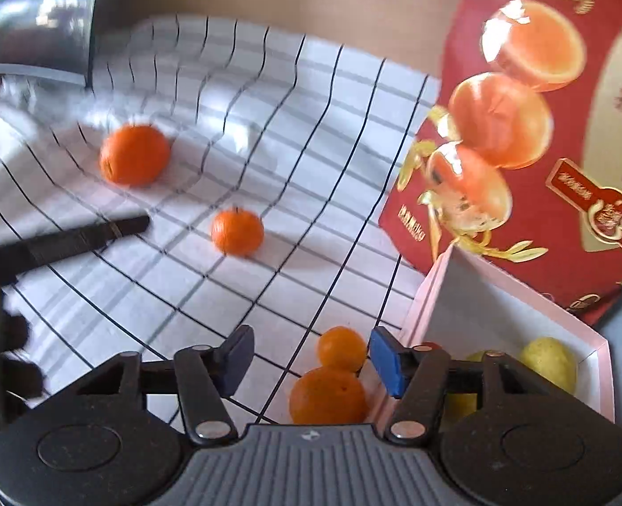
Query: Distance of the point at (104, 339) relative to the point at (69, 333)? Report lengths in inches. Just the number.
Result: 1.2
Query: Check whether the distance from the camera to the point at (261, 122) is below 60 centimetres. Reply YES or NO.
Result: YES
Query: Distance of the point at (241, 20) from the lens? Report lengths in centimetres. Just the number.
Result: 32.5
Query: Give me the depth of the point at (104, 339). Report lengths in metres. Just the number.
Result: 0.202
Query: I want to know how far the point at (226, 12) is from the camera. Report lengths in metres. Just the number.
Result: 0.325
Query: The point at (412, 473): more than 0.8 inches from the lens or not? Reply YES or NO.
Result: YES
